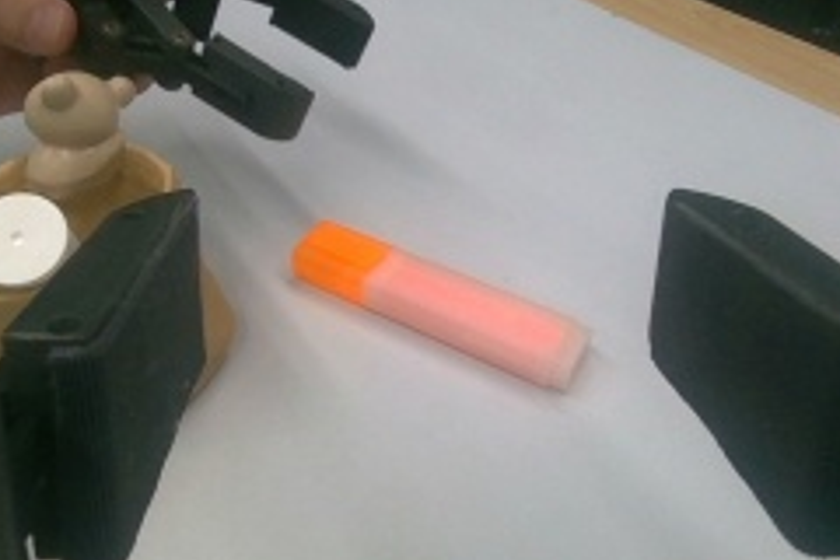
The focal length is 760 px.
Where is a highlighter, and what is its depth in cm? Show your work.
Pixel: (481, 320)
Edge pixels: (302, 242), (579, 362)
Span in pixels = √((579 − 302)² + (362 − 242)²) = 302 px
Physical span ≈ 11.1 cm
Depth = focal length × physical span / span in pixels = 760 × 11.1 / 302 = 27.9 cm
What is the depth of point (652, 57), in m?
0.436
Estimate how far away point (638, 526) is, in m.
0.216
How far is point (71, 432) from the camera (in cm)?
6.6
